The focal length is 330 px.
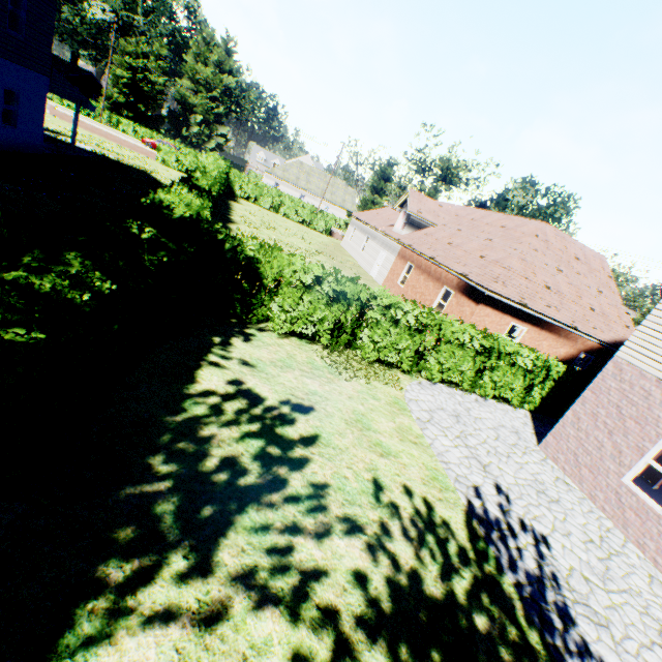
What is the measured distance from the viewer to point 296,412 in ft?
22.4

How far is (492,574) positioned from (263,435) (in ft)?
14.1

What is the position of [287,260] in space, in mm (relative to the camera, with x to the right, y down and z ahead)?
(-1185, -1910, 8922)

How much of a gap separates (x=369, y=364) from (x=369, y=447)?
3.96 metres

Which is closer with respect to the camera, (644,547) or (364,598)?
(364,598)

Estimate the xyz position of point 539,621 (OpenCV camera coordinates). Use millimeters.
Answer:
(3057, 4256, 4855)

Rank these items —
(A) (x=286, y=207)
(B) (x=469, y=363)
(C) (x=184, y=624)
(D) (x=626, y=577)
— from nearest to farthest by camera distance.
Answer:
(C) (x=184, y=624), (D) (x=626, y=577), (B) (x=469, y=363), (A) (x=286, y=207)

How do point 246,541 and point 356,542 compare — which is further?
point 356,542

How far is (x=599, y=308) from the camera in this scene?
17859 millimetres

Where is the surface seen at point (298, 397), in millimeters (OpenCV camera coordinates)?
(-721, 1477, 7328)

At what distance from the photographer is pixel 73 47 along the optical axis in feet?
197

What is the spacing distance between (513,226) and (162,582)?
74.7ft

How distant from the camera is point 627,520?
7.98 m

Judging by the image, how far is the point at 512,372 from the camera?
12047 millimetres

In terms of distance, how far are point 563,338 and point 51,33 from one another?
27885 millimetres

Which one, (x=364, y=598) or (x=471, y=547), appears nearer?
(x=364, y=598)

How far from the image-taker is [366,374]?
9.73 meters

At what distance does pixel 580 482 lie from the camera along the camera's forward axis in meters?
9.11

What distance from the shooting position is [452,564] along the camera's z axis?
511cm

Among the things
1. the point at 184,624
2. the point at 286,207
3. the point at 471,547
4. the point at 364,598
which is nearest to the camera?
the point at 184,624

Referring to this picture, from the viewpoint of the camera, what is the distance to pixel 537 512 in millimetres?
7277

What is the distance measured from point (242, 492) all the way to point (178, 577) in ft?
4.20

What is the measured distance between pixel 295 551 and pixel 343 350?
6882 millimetres
